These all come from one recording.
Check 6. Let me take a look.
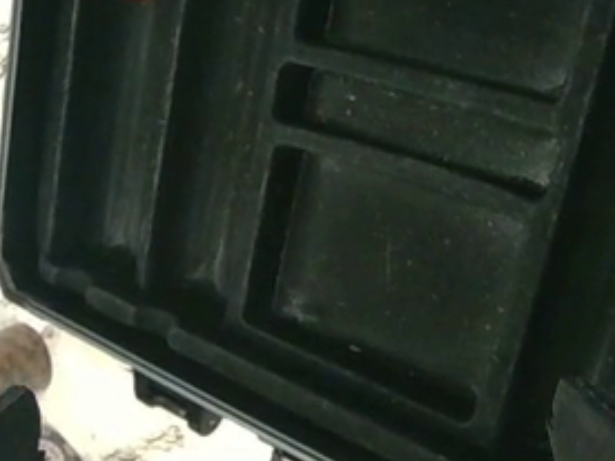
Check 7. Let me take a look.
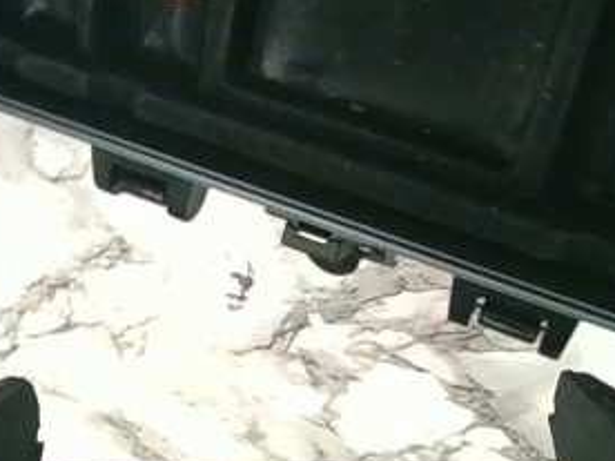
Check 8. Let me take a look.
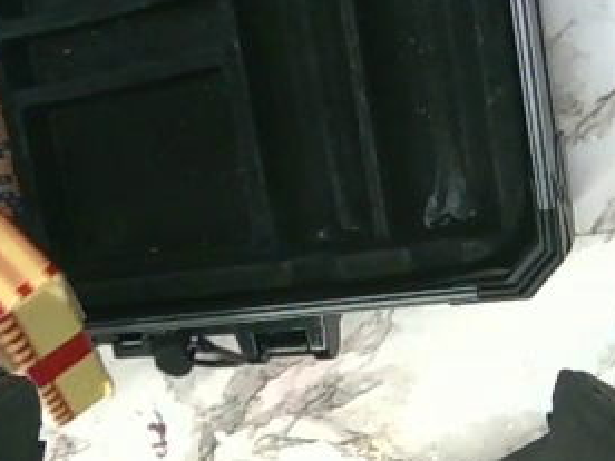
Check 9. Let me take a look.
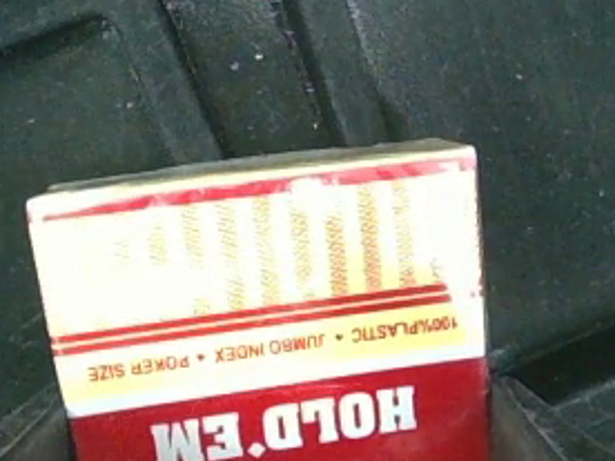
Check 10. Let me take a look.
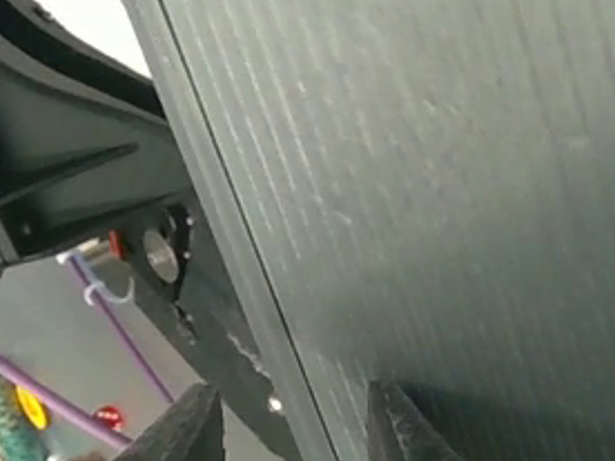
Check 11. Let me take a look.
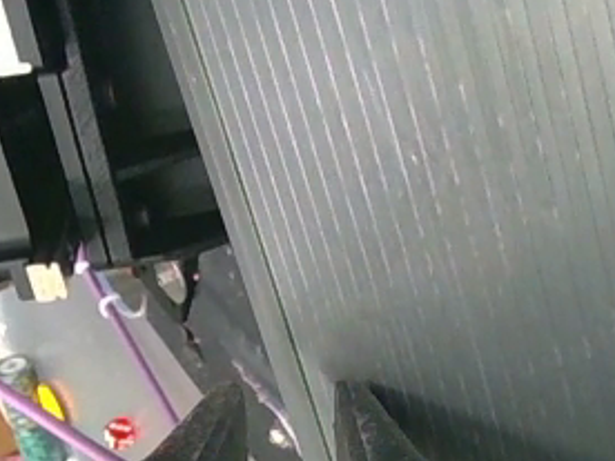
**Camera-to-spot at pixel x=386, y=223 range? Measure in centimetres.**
approximately 13.1 centimeters

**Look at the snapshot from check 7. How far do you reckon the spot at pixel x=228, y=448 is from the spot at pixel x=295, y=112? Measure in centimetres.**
approximately 18.5 centimeters

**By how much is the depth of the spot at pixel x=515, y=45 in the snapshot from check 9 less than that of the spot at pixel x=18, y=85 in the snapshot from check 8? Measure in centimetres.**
20.5 centimeters

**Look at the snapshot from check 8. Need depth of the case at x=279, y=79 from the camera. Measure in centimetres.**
approximately 32.8 centimeters

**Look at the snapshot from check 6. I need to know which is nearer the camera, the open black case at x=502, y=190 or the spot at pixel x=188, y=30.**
the open black case at x=502, y=190

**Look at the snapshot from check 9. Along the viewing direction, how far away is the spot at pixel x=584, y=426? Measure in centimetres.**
approximately 16.4 centimeters

